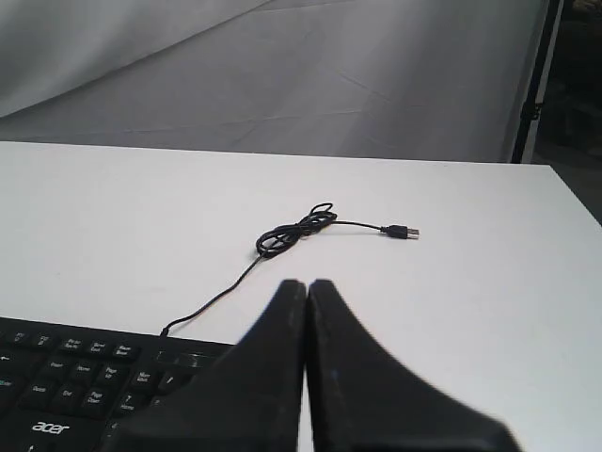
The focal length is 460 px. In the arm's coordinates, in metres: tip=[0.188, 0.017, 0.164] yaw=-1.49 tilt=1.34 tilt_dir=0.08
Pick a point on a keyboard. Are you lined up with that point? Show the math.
Keyboard: at (73, 380)
Spot straight below the gripper: below the image
Gap right in the image ≈ -0.148 m
Gap up in the image ≈ 0.111 m
Image right, in the arm's axes = (cos(yaw), sin(yaw)) = (cos(-1.49), sin(-1.49)) = (0.081, -0.997)
Image up, in the arm's axes = (-sin(yaw), cos(yaw)) = (0.997, 0.081)
Move = gap right * image right + gap up * image up = -0.148 * (0.081, -0.997) + 0.111 * (0.997, 0.081) = (0.099, 0.157) m
Target = tip + move = (0.188, 0.017) + (0.099, 0.157) = (0.287, 0.174) m
Length of the move = sqrt(0.099^2 + 0.157^2) = 0.186 m
Lined up (within 0.02 m)? 0.186 >= 0.02, so no
